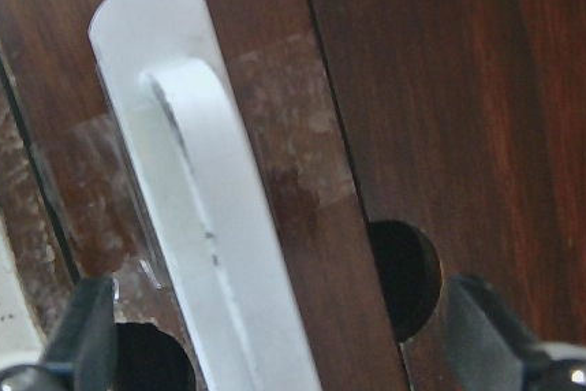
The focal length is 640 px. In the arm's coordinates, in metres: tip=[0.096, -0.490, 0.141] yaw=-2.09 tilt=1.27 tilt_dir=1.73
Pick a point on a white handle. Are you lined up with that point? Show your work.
White handle: pixel (153, 34)
Spot straight below the gripper: (278, 282)
Offset right in the image ≈ -0.051 m
Offset up in the image ≈ 0.043 m
Image right, in the arm's axes = (cos(yaw), sin(yaw)) = (cos(-2.09), sin(-2.09)) = (-0.496, -0.868)
Image up, in the arm's axes = (-sin(yaw), cos(yaw)) = (0.868, -0.496)
Move = offset right × image right + offset up × image up = -0.051 × (-0.496, -0.868) + 0.043 × (0.868, -0.496) = (0.063, 0.023) m
Target = tip + move = (0.096, -0.490) + (0.063, 0.023) = (0.159, -0.467) m
Distance to move = √(0.063² + 0.023²) = 0.067 m
Lined up (within 0.02 m)? 0.067 ≥ 0.02, so no
